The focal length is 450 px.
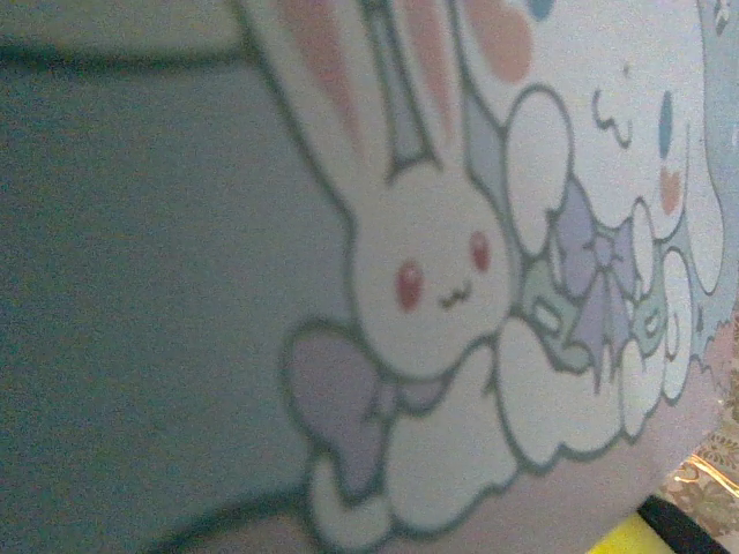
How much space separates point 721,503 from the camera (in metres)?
0.512
